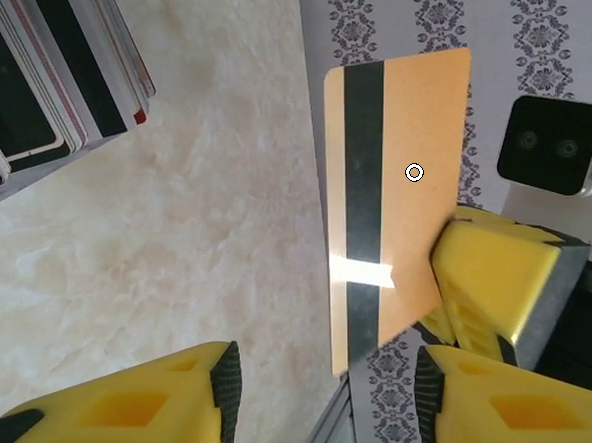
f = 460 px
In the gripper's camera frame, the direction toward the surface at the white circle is up.
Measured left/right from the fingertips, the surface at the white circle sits 0.024 metres right.
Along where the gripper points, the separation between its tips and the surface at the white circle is 0.049 metres.
